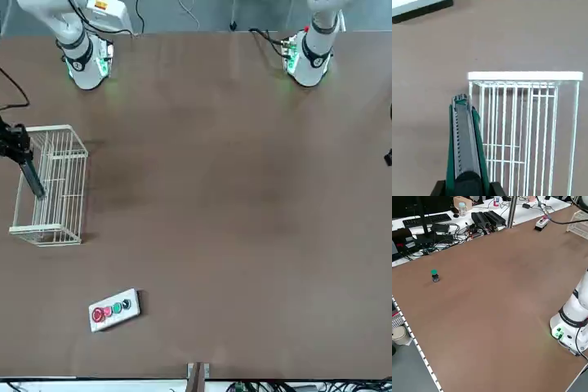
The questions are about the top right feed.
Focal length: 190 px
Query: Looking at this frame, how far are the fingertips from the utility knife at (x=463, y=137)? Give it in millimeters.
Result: My estimate: 42 mm.
